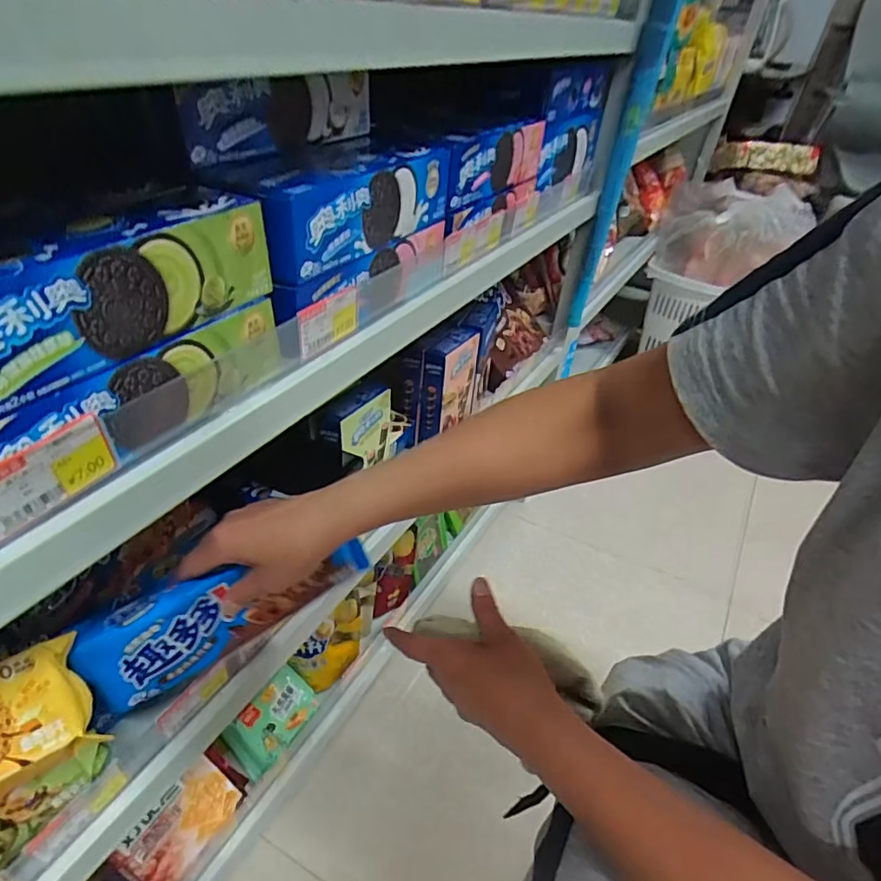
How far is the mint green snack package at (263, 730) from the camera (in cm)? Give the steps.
Opposite edges: (307, 683), (233, 765)
Physical size ≈ 14.3 cm
Size in pixels = √((307 − 233)² + (765 − 683)²) = 110 px
Focal length ≈ 550 px
Depth = focal length × physical size ÷ size in pixels = 550 × 14.3 ÷ 110 = 71.5 cm
